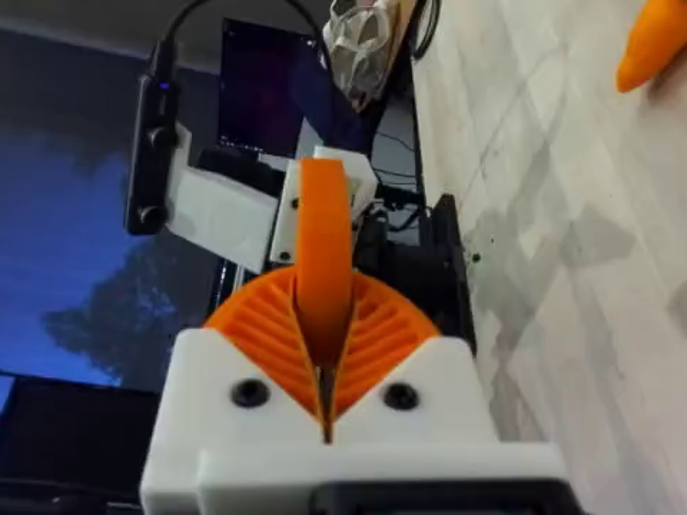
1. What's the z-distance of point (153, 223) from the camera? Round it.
roughly 0.4 m
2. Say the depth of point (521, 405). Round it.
roughly 0.4 m
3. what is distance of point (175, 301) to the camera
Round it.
roughly 2.3 m
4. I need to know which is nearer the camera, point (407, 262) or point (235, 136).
point (407, 262)
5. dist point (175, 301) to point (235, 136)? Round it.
roughly 0.8 m
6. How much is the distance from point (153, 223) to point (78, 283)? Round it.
roughly 2.1 m
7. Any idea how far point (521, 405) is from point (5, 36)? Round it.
roughly 3.2 m
